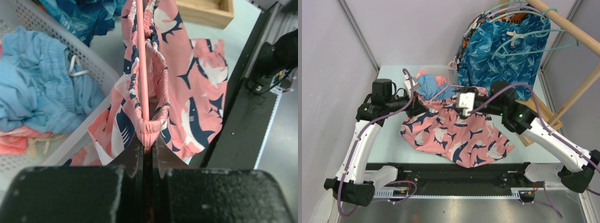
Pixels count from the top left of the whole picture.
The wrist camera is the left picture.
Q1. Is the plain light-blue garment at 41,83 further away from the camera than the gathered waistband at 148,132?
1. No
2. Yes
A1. 2

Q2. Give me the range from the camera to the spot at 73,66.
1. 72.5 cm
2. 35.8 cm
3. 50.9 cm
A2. 2

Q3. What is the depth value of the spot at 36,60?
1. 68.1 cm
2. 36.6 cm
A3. 2

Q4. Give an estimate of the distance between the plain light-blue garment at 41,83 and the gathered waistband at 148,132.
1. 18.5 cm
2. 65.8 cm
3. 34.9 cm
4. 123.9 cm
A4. 3

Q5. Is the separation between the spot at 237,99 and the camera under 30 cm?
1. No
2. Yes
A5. 1

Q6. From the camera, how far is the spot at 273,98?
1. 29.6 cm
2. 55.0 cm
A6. 2

